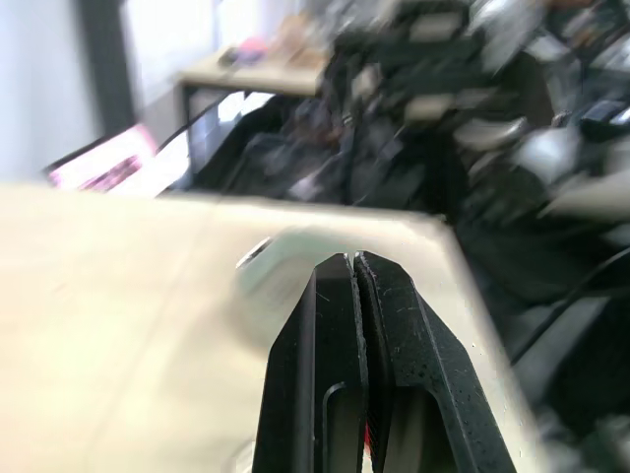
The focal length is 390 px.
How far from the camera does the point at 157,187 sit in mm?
1041

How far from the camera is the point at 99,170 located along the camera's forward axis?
2.956 feet

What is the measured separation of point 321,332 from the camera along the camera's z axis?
64 millimetres

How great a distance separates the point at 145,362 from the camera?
387 mm

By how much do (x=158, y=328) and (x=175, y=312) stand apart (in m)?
0.027

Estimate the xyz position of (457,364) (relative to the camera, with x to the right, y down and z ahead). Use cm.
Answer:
(2.3, 2.1, 6.2)

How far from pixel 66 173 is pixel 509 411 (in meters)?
0.913

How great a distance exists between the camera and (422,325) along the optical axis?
2.62 inches

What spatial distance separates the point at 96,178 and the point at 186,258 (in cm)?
51.5

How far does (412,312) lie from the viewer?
6.9 centimetres

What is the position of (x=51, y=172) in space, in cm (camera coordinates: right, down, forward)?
(-55.9, -12.8, 81.0)

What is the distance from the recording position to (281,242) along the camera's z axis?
0.466m

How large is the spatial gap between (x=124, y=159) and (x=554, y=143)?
944 mm

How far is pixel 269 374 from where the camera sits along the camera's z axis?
2.46 inches

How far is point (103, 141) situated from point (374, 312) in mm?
1037

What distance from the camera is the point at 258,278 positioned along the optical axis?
43.5 centimetres

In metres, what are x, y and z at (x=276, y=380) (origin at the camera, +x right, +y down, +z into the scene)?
(-0.006, 0.023, 0.061)
